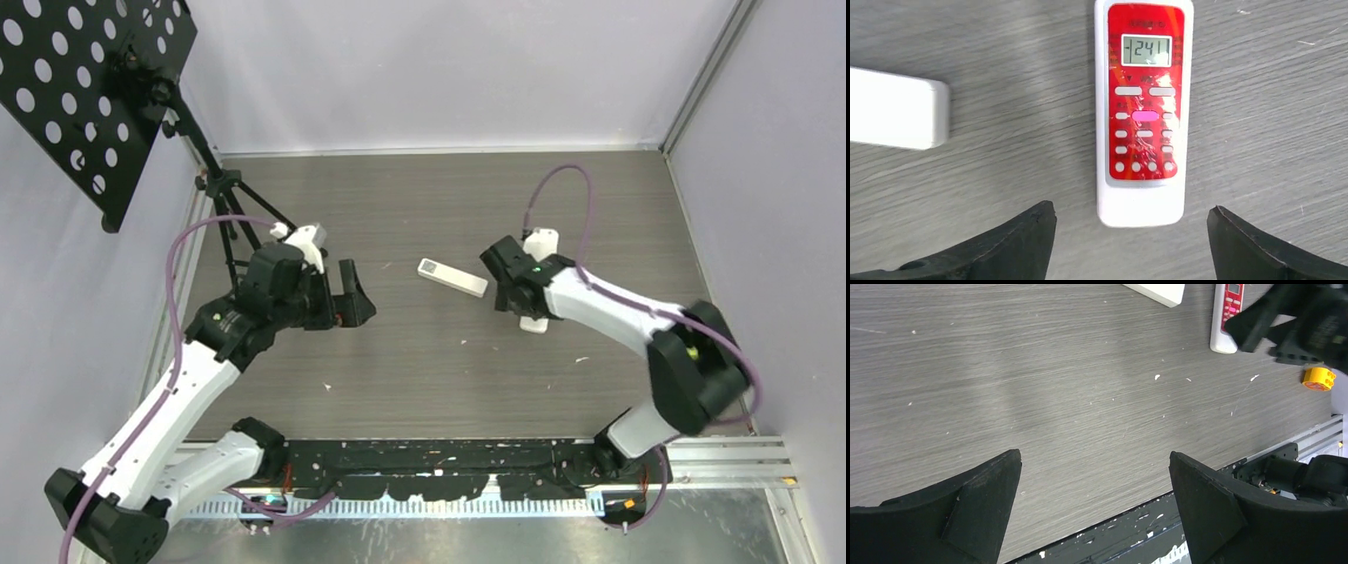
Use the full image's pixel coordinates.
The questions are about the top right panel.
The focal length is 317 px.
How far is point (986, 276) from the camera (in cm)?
8.3
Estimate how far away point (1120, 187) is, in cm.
18.7
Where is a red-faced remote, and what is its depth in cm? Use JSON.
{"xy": [1141, 110], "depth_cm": 17.6}
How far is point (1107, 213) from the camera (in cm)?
19.2
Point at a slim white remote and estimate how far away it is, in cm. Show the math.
Location: (883, 116)
Opposite edges: (881, 144), (891, 72)
Size in the image = √((891 - 881)² + (144 - 72)²) = 73 px
Physical size ≈ 3.6 cm
Depth = focal length × physical size / size in the image = 317 × 3.6 / 73 = 15.6 cm
